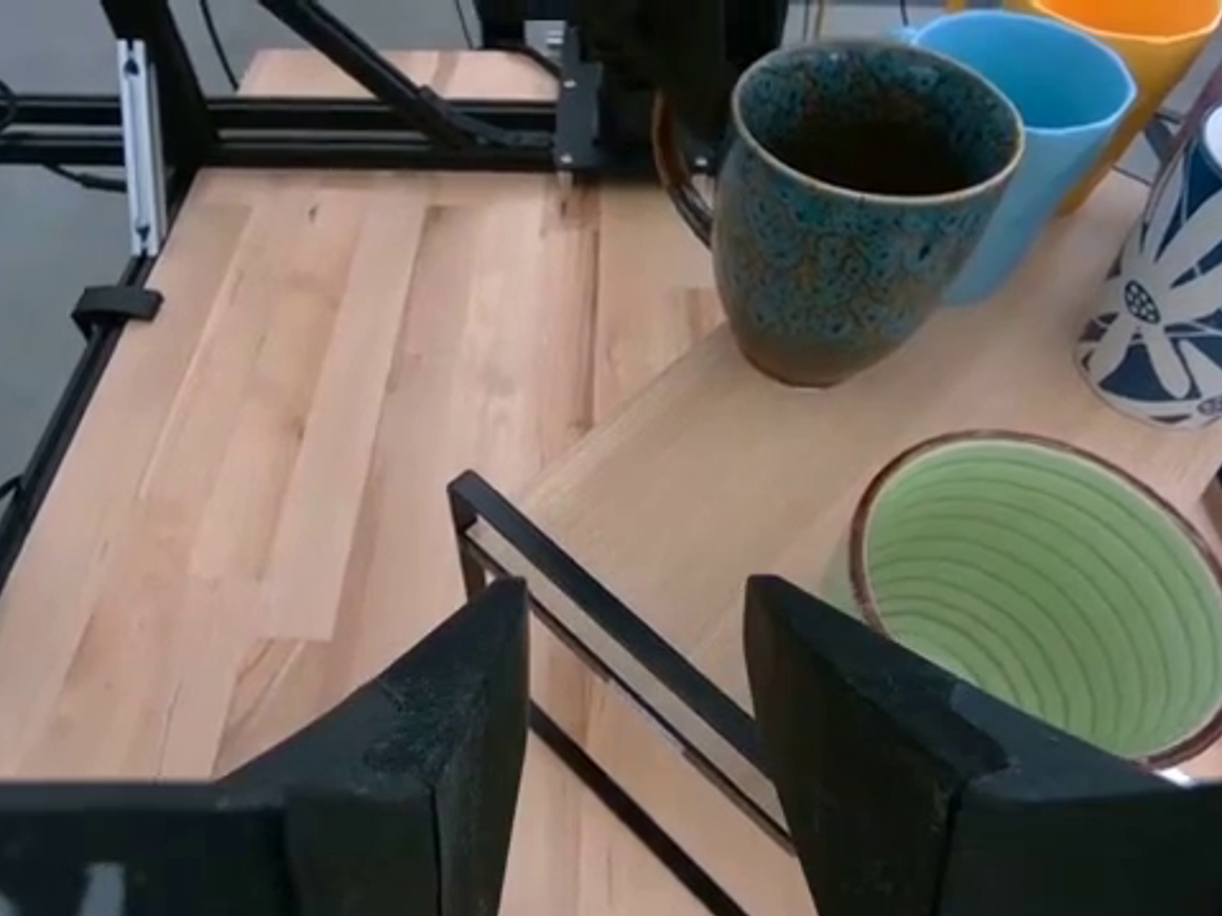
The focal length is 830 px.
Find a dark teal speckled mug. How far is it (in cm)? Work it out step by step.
Location: (871, 156)
Edge pixels: (791, 47), (921, 321)
Size in the image = sqrt((921 - 791)^2 + (321 - 47)^2) = 303 px
Actual size: about 11.3 cm
Depth = focal length * actual size / size in the image = 830 * 11.3 / 303 = 31.0 cm
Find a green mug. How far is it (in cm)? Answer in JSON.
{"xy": [1024, 565], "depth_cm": 22.6}
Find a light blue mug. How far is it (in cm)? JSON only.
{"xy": [1047, 65], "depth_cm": 35.7}
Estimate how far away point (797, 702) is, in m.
0.088
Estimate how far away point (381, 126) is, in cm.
69.3
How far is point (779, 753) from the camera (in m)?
0.093
